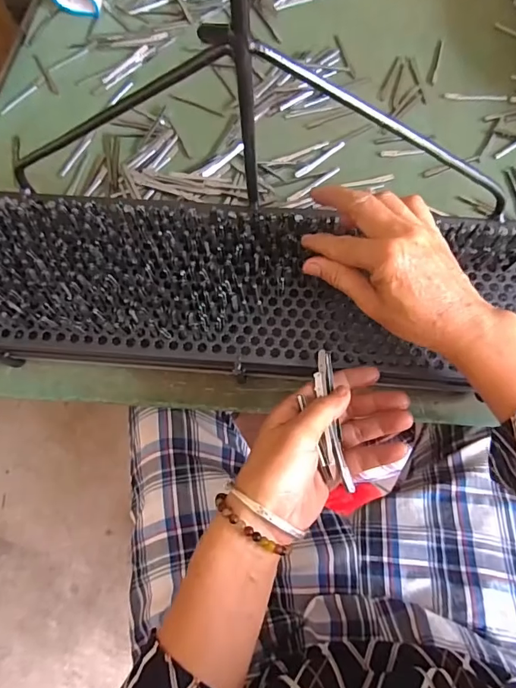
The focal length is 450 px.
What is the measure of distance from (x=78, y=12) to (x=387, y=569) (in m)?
0.716

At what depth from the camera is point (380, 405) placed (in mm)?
333

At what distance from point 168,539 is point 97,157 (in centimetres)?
41.0

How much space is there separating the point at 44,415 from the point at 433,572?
0.884 m

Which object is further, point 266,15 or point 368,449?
point 266,15

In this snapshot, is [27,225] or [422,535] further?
[422,535]

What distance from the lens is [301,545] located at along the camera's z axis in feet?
1.418

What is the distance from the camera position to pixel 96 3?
0.544 m

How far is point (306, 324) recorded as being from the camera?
14.45 inches

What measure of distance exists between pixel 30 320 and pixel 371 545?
14.52 inches

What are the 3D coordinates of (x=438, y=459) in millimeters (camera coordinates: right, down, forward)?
(199, 127, 497)

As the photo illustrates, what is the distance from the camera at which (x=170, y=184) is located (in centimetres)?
48.0

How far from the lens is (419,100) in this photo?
502 mm

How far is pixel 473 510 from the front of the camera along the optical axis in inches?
17.51

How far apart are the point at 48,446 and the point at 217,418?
0.673 metres

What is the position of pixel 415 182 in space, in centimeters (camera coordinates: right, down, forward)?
(16.8, -17.3, 47.7)

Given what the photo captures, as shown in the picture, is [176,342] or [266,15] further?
[266,15]

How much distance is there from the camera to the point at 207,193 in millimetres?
473

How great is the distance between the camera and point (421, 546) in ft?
1.398

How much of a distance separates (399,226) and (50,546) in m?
1.007

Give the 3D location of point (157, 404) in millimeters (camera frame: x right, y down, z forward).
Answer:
(-93, 56, 419)

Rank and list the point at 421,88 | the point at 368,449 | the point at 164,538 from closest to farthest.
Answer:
the point at 368,449
the point at 164,538
the point at 421,88

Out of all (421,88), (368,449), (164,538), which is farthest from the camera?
(421,88)
